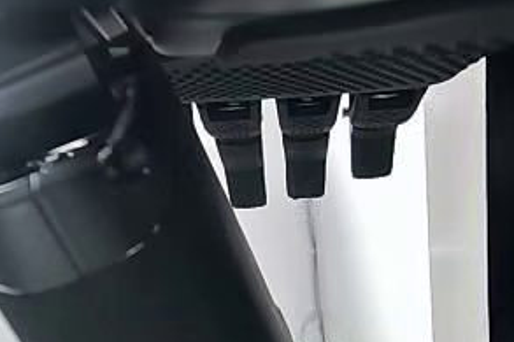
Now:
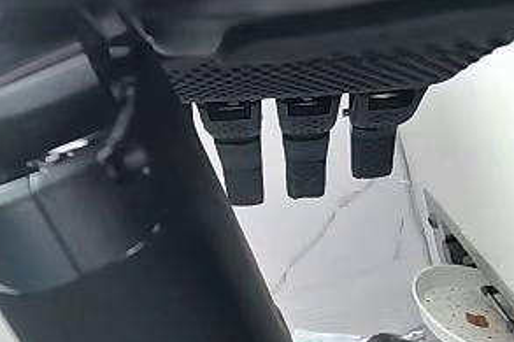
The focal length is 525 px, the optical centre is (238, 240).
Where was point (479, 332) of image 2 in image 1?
out of view
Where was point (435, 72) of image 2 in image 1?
on the gripper
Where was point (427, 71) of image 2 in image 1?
on the gripper
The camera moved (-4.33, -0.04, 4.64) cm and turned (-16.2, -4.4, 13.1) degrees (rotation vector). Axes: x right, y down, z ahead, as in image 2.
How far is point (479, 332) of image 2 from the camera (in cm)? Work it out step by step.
Match in image 1: out of view, so can't triangulate
Estimated depth ≈ 62.2 cm
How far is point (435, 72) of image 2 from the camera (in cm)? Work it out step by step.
Match in image 1: it moves with the camera, so can't triangulate
Estimated depth ≈ 8.0 cm
